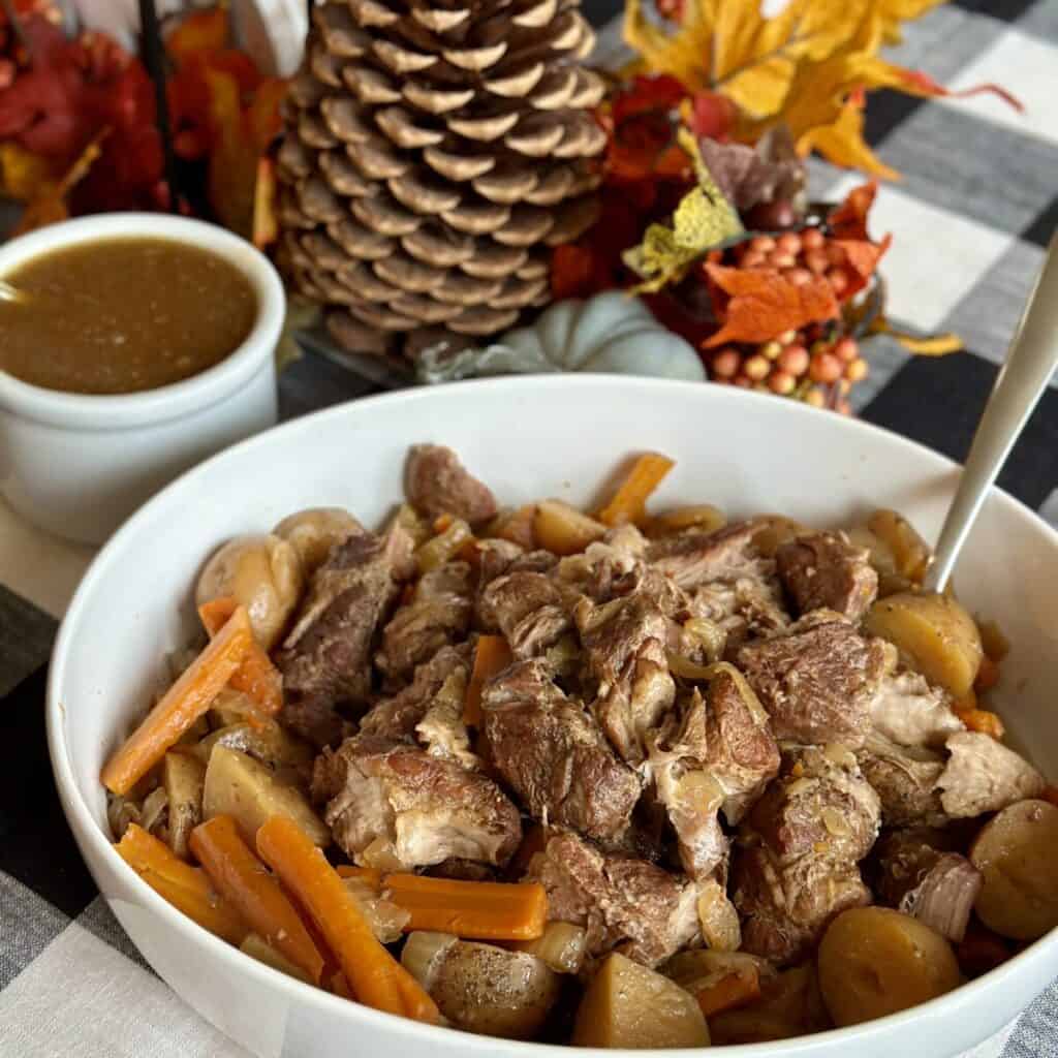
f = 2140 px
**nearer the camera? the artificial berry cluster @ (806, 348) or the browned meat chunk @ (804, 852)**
browned meat chunk

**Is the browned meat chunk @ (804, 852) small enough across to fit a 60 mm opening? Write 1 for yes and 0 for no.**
1

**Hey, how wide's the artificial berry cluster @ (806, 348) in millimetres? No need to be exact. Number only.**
62

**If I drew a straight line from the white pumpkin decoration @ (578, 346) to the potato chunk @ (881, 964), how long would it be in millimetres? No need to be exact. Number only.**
285

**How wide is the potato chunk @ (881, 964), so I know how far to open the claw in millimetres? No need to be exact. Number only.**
38

